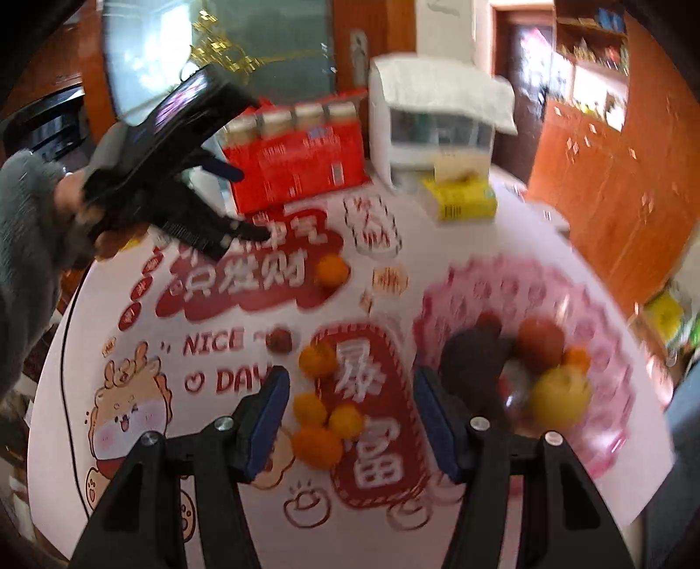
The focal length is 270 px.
<question>Answer this for the image: the pink fruit bowl @ <476, 280> closer to the camera than the white appliance @ <433, 127>? (Y/N)</question>
<answer>Y.</answer>
<question>Please report the distance between the lens and the yellow box @ <464, 201>. In cm, please.</question>
<answer>Approximately 42.3 cm.</answer>
<question>Does the camera see the surface at <439, 357> at a greater distance than the small dark red fruit @ <279, 340>? (Y/N)</question>
<answer>N.</answer>
<question>The yellow fruit @ <558, 396> and the surface at <371, 100>: which one is nearer to the camera?</question>
<answer>The yellow fruit @ <558, 396>.</answer>
